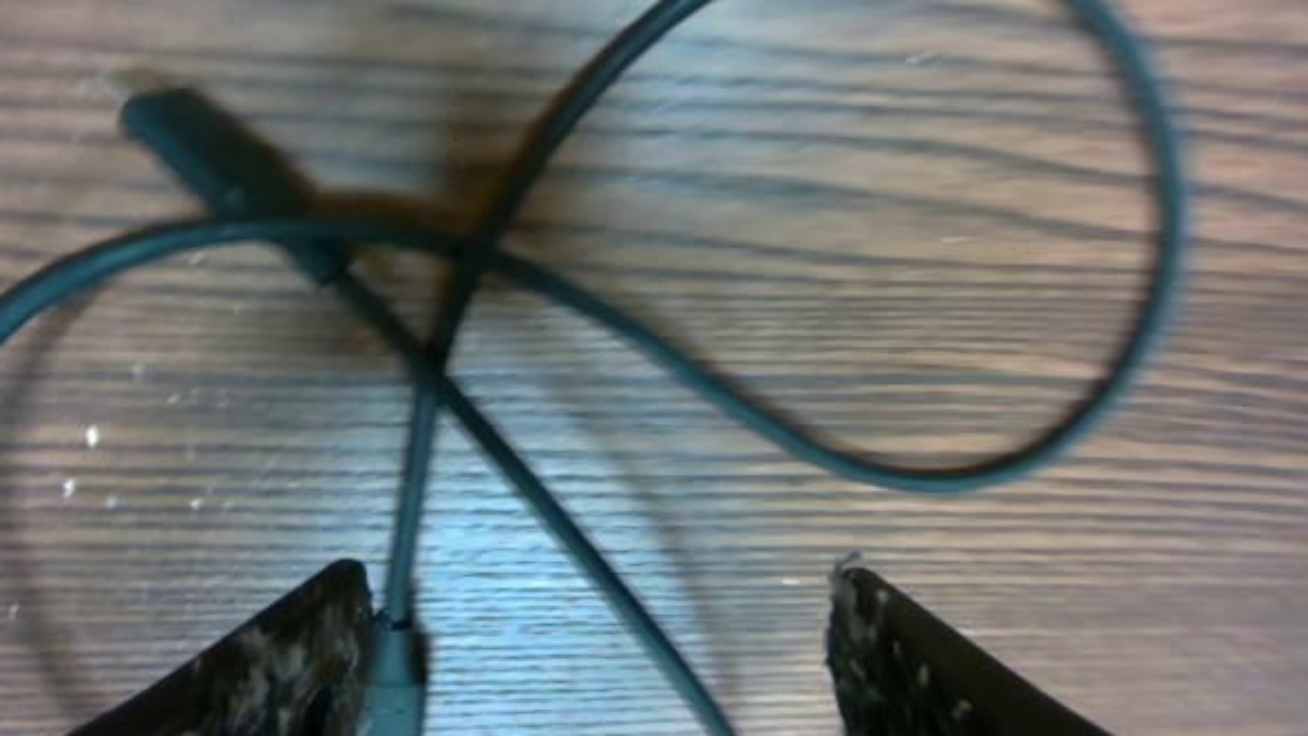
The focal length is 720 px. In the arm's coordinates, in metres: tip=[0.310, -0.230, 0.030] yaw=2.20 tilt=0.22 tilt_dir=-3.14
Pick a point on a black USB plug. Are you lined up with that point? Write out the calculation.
Black USB plug: at (235, 171)
Where the gripper would land: (575, 474)
Error right in the picture ≈ -0.052 m
Error up in the picture ≈ 0.054 m
Picture right, in the arm's axes = (cos(yaw), sin(yaw)) = (cos(2.20), sin(2.20)) = (-0.589, 0.808)
Picture up, in the arm's axes = (-sin(yaw), cos(yaw)) = (-0.808, -0.589)
Move = error right × picture right + error up × picture up = -0.052 × (-0.589, 0.808) + 0.054 × (-0.808, -0.589) = (-0.013, -0.074) m
Goal = tip + move = (0.310, -0.230) + (-0.013, -0.074) = (0.297, -0.304) m
Distance to move = √((-0.013)² + (-0.074)²) = 0.075 m
Lined up (within 0.02 m)? 0.075 ≥ 0.02, so no
